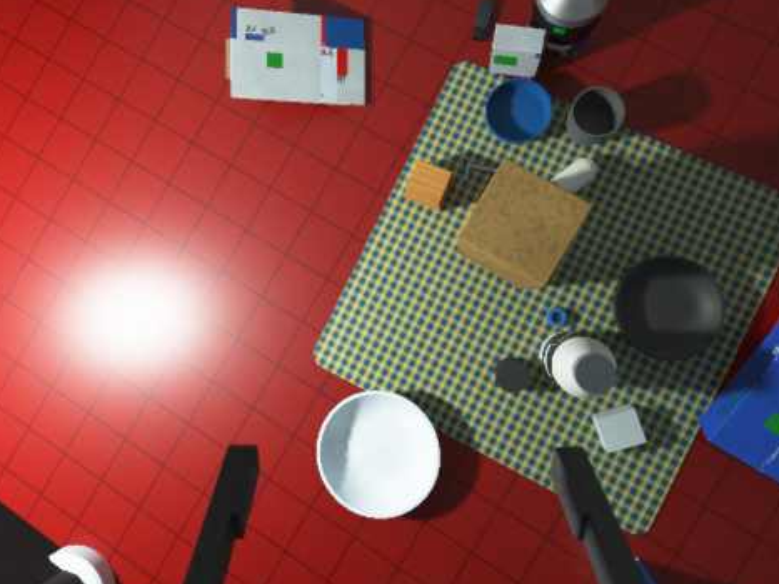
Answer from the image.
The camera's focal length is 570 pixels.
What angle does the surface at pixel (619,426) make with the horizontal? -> ~0 deg.
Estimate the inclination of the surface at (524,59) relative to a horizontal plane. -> ~89 deg.
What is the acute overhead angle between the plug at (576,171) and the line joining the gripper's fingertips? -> ~39 deg.
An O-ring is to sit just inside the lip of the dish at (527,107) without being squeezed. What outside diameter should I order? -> ~2.4 inches.
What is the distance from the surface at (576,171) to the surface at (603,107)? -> ~2.8 inches.
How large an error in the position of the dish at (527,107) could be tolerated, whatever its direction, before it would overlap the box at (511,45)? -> ~0.4 inches.
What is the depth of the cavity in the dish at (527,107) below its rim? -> ~0.7 inches.
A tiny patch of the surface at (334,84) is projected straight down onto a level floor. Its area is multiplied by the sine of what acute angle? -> ~69 deg.
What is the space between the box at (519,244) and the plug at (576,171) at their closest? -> ~0.8 inches.
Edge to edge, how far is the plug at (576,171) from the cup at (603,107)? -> ~0.5 inches.
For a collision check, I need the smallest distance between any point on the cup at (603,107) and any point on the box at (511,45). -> ~1.9 inches.
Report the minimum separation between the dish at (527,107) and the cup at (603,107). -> ~0.6 inches.
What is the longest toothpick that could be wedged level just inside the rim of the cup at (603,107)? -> ~1.7 inches.
